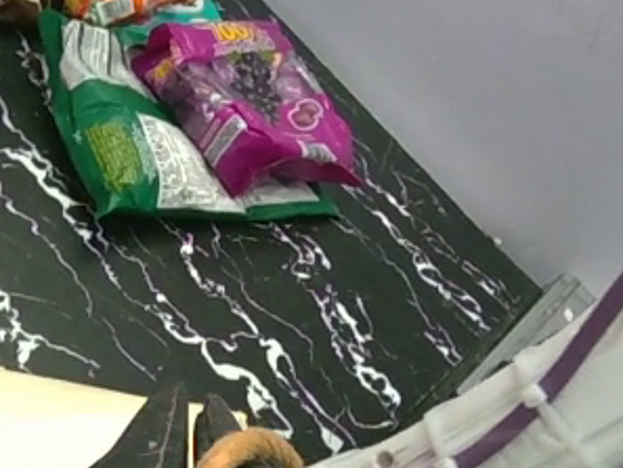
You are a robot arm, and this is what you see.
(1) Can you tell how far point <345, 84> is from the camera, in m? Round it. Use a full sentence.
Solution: Point <345, 84> sits 0.89 m from the camera.
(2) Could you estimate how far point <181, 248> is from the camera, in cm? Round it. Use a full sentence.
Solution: The z-distance from the camera to point <181, 248> is 60 cm.
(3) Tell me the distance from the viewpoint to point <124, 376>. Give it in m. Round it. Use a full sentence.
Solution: Point <124, 376> appears at a camera distance of 0.51 m.
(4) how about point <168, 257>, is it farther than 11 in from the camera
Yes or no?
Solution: Yes.
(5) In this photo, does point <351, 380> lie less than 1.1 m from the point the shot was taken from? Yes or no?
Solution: Yes.
